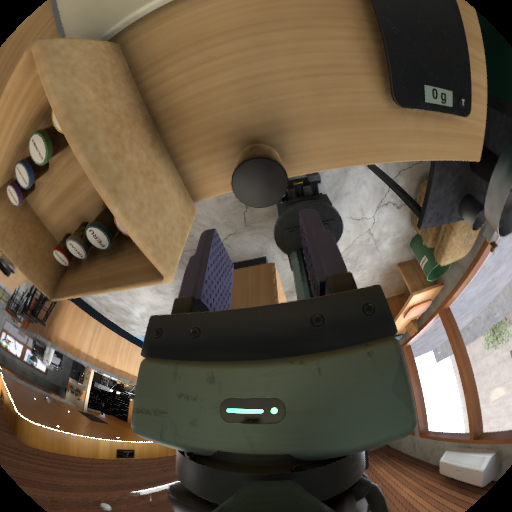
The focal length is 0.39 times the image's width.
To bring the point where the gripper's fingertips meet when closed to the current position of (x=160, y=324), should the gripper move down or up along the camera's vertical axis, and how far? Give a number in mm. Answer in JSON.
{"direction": "down", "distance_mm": 38}

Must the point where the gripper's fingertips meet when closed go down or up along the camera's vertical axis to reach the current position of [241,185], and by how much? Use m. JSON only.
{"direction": "up", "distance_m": 0.060}

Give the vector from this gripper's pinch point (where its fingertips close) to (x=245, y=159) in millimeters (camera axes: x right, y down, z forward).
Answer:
(-14, -82, 43)

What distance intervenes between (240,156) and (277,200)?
0.213 feet

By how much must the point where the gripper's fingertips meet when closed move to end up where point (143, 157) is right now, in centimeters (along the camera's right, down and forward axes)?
(-11.9, -9.0, 3.2)

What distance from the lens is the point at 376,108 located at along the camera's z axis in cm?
16.5

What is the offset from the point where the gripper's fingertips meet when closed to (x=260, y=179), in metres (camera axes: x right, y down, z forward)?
(0.000, -0.065, 0.054)

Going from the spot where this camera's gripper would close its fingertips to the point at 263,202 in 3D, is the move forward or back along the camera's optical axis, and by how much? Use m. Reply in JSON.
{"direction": "forward", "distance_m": 0.073}

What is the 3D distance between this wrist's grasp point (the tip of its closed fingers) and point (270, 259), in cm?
155.5

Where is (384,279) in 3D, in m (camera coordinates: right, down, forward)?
(1.471, 0.269, 1.944)

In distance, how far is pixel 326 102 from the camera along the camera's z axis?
0.171m

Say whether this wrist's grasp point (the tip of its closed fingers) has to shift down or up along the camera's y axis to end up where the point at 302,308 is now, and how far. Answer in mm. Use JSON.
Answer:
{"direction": "down", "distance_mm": 27}

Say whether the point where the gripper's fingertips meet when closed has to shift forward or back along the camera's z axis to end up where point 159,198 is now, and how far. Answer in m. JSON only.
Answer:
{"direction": "forward", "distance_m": 0.056}

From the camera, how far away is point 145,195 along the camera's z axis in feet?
0.538

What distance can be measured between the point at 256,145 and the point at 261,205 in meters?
0.073

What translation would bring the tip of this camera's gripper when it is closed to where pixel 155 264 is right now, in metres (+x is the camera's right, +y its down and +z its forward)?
(-0.099, 0.018, 0.041)

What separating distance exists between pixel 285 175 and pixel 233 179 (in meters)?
0.051

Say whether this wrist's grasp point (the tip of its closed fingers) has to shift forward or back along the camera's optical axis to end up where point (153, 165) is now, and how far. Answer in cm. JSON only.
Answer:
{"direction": "forward", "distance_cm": 4.9}

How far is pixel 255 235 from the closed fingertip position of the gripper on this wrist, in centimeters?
136.6

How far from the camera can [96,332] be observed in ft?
8.090
